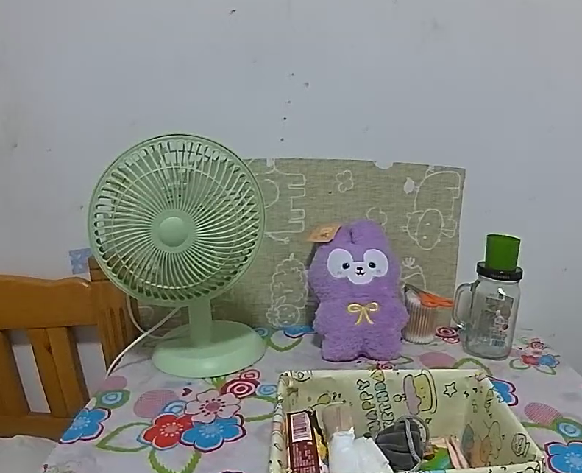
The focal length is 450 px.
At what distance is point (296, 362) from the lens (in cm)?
63.3

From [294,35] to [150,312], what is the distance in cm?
52.6

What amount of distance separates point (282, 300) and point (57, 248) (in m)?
0.42

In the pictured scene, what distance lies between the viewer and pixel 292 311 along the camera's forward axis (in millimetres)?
772

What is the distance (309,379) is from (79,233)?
54.9 centimetres

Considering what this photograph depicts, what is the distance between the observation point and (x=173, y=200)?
51.5 cm

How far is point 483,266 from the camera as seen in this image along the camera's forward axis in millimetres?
632

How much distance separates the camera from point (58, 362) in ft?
2.49

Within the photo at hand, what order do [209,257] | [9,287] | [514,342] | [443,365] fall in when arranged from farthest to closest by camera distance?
[9,287] > [514,342] > [443,365] > [209,257]

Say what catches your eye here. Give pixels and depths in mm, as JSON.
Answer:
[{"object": "purple plush toy", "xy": [361, 299], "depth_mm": 637}, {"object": "red packet", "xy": [300, 444], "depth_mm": 296}, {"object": "white cloth", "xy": [354, 455], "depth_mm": 305}, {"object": "green desk fan", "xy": [181, 247], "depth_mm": 519}]

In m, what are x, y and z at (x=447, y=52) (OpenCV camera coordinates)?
(0.247, -0.323, 0.689)

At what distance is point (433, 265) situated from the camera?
75.4 centimetres

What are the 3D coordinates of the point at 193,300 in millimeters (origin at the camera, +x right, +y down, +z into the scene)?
(-125, 78, 572)

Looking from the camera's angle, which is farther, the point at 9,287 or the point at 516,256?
the point at 9,287

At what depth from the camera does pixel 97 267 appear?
2.365 feet

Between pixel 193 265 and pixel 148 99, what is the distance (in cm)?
34.6

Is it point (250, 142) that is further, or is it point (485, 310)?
point (250, 142)

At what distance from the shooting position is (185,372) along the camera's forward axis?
0.60 m
